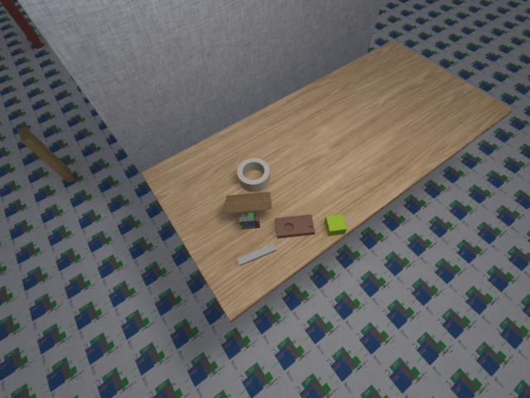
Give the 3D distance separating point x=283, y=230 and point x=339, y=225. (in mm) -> 170 millimeters
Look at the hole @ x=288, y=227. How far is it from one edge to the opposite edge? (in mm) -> 31 millimeters
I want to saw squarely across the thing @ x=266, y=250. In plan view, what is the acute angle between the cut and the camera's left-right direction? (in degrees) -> 71 degrees
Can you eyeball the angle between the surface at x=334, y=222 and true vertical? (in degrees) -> 90 degrees
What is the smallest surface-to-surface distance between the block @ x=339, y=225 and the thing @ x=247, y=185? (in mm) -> 232 millimeters
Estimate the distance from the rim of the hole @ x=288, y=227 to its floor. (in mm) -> 9 millimeters
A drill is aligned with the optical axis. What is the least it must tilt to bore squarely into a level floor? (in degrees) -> 31 degrees
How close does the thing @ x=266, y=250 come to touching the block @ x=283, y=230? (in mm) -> 24 millimeters
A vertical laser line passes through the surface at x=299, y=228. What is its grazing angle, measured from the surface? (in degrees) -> 90 degrees
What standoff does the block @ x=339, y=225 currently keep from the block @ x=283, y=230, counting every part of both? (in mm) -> 39 millimeters
